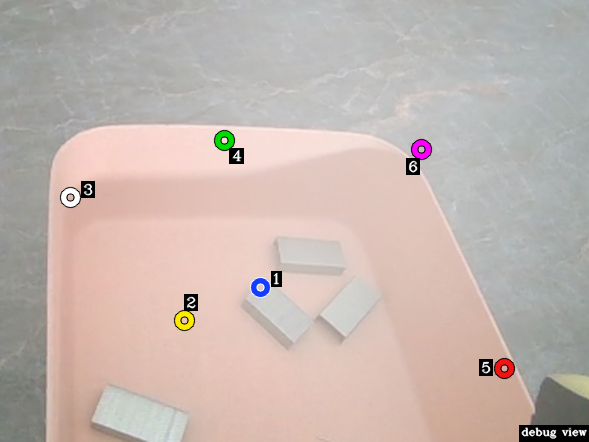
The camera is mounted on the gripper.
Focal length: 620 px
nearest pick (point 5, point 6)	Point 5
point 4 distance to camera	0.220 m
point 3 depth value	0.213 m
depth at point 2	0.215 m
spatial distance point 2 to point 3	0.059 m
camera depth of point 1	0.226 m
